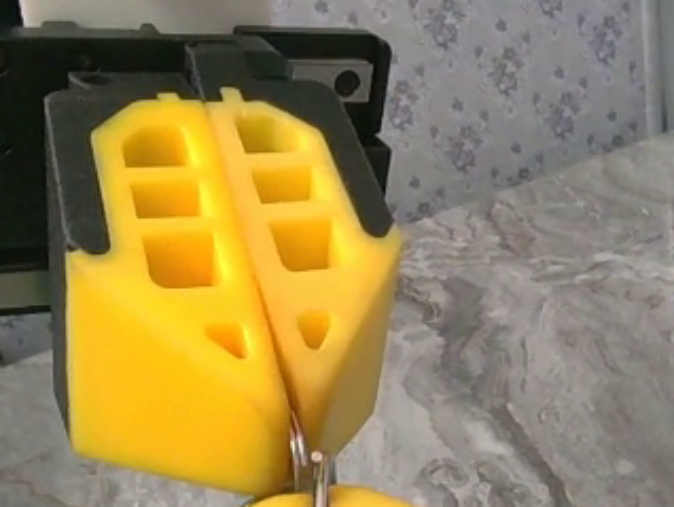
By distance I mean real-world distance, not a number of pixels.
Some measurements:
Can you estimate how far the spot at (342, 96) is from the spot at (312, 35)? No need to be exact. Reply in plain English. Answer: The Euclidean distance from the spot at (312, 35) to the spot at (342, 96) measures 16mm.
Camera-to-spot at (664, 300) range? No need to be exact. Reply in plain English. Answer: Judging by eye, the spot at (664, 300) is 595mm from the camera.
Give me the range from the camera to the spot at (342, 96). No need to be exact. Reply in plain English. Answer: The distance from the camera to the spot at (342, 96) is 186mm.
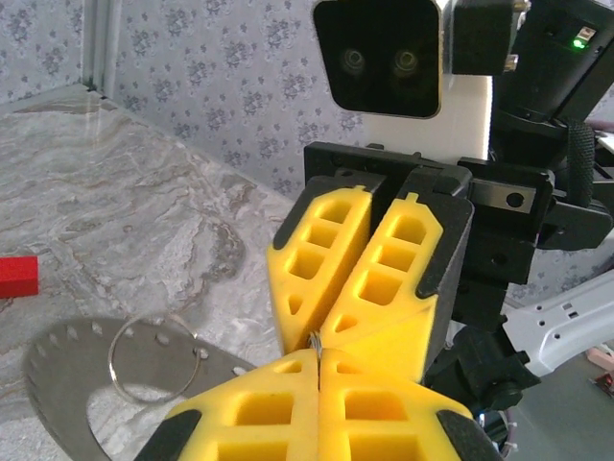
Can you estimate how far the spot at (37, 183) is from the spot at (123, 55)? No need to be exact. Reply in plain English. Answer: The Euclidean distance from the spot at (123, 55) to the spot at (37, 183) measures 352mm.
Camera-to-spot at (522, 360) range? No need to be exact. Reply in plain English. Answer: Judging by eye, the spot at (522, 360) is 391mm from the camera.
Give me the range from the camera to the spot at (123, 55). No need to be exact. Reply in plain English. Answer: The distance from the camera to the spot at (123, 55) is 708mm.
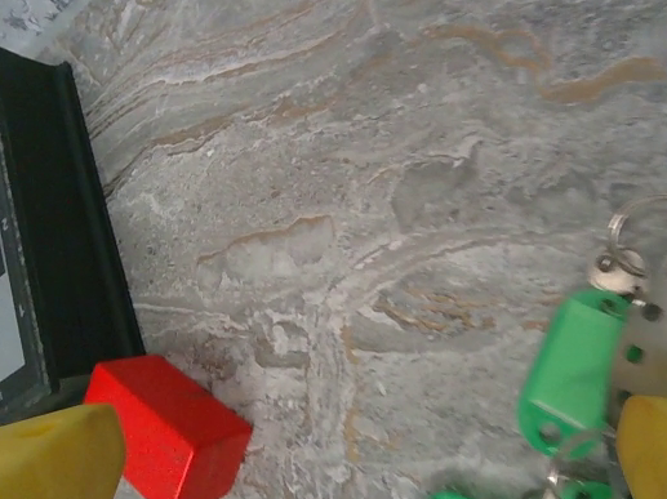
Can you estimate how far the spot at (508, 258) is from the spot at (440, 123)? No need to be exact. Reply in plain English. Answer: The Euclidean distance from the spot at (440, 123) to the spot at (508, 258) measures 50mm.
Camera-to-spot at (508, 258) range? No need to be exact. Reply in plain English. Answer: Judging by eye, the spot at (508, 258) is 149mm from the camera.
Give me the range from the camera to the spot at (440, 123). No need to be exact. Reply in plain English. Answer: The distance from the camera to the spot at (440, 123) is 163mm.
